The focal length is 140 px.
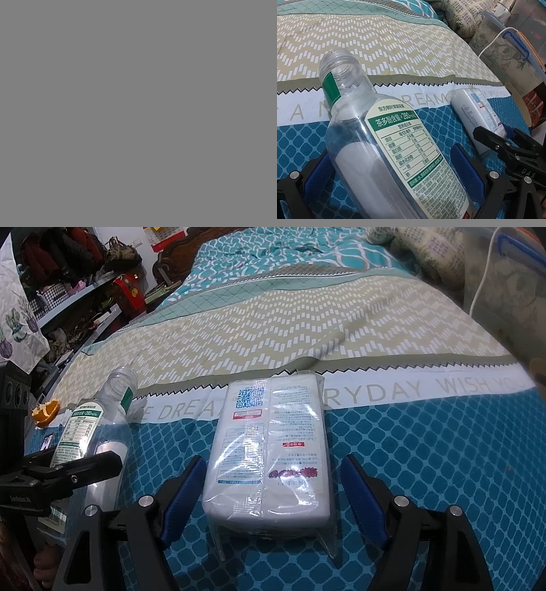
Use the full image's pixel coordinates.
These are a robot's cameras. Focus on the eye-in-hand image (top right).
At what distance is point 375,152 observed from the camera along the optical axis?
0.063 metres

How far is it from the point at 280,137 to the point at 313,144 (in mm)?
37

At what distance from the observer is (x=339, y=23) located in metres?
0.230

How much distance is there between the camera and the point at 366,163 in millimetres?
63

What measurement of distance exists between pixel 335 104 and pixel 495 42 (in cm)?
70.2

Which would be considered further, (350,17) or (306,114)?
(350,17)

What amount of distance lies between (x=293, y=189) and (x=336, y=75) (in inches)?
3.24

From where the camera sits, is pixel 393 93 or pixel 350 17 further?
pixel 350 17

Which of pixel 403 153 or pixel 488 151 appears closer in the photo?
pixel 403 153

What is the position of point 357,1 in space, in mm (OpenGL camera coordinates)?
(-158, 345, -317)

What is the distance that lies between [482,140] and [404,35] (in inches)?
11.01

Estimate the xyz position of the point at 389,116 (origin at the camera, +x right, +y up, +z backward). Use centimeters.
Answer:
(-1.2, -0.4, -7.4)

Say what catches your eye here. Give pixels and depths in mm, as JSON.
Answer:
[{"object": "bottle", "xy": [381, 149], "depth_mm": 64}]

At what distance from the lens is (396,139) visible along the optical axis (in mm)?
69

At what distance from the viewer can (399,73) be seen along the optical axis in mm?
198

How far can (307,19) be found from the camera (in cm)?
20.2

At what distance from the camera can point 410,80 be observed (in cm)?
19.8

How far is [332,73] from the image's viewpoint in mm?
91
